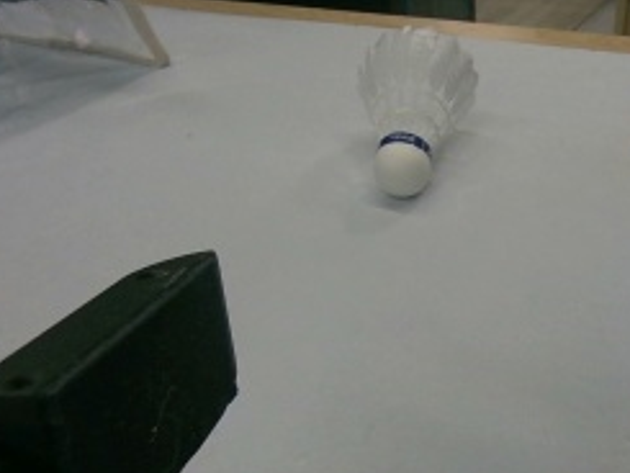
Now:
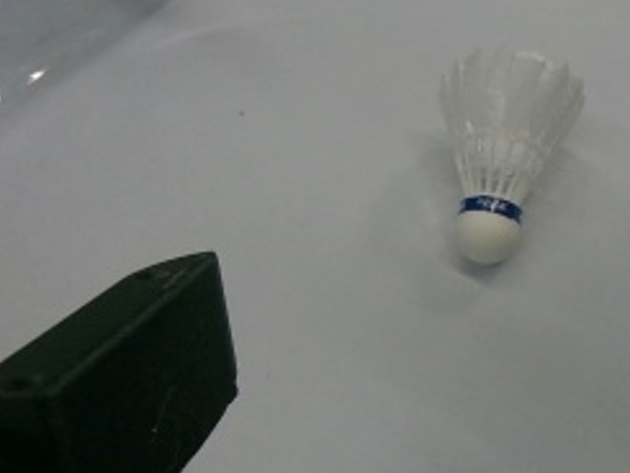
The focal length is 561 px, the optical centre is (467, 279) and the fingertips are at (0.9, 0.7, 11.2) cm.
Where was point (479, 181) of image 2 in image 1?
[393, 125]
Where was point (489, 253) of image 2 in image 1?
[406, 181]
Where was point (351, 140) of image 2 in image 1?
[284, 141]
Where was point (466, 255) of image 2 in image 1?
[386, 189]
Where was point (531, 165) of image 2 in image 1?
[435, 114]
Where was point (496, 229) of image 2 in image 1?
[410, 158]
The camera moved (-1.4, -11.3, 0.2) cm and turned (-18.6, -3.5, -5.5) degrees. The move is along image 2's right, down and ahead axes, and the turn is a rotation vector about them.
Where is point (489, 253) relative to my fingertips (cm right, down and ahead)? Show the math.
Same point in image 1: (406, 181)
Lens distortion: small
Without the rotation = (406, 181) rotated by (18.6, 3.5, 5.5) degrees = (456, -29)
Disparity in y = -29 − 253 = -282 px
Pixels from centre = -29 − 279 = -308 px
Depth = (focal length × move down − pixels from centre × move ahead) ÷ disparity = (561 × (-11.3) − (-308) × 0.2) ÷ (-282) = (-6339.3 − (-61.6)) ÷ (-282) = -6277.7 ÷ (-282) = 22.3 cm
Right of the camera = (x − centre x) × depth ÷ focal length = (489 − 467) × 22.3 ÷ 561 = 0.9 cm
Down from the camera = (y − centre y) × depth ÷ focal length = (253 − 279) × 22.3 ÷ 561 = -1.0 cm
Offset = (right, down, depth) − fingertips = (0.9, -1.0, 22.3) − (0.9, 0.7, 11.2) = (0.0, -1.7, 11.1) cm
Would closing now pinch that exact spot? no
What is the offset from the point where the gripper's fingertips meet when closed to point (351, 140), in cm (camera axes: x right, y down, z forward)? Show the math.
Same point in image 1: (284, 141)
Lens distortion: small
Without the rotation = (284, 141) rotated by (18.6, 3.5, 5.5) degrees = (322, -91)
Disparity in y = -91 − 140 = -231 px
Pixels from centre = -91 − 279 = -370 px
Depth = (focal length × move down − pixels from centre × move ahead) ÷ disparity = (561 × (-11.3) − (-370) × 0.2) ÷ (-231) = (-6339.3 − (-74)) ÷ (-231) = -6265.3 ÷ (-231) = 27.1 cm
Right of the camera = (x − centre x) × depth ÷ focal length = (351 − 467) × 27.1 ÷ 561 = -5.6 cm
Down from the camera = (y − centre y) × depth ÷ focal length = (140 − 279) × 27.1 ÷ 561 = -6.7 cm
Offset = (right, down, depth) − fingertips = (-5.6, -6.7, 27.1) − (0.9, 0.7, 11.2) = (-6.5, -7.4, 15.9) cm
Would closing now pinch that exact spot? no
